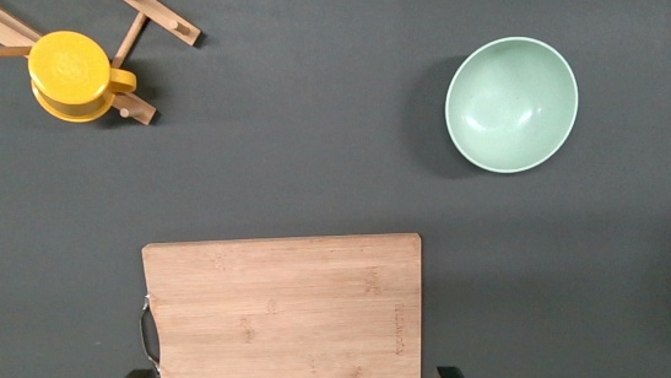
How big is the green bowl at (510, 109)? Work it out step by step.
Physical size ≈ 13.3 cm
Opposite edges: (462, 153), (560, 55)
Apparent size = √((560 − 462)² + (153 − 55)²) = 139 px
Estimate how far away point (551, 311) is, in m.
0.591
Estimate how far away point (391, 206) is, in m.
0.561
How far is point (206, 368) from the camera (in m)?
0.599
